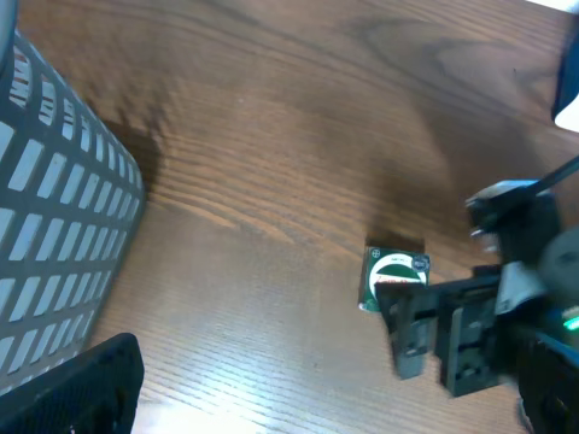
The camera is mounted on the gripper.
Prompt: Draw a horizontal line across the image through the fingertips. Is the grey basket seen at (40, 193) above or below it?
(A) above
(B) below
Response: A

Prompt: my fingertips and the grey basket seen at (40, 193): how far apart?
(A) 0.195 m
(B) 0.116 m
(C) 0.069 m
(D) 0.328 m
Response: A

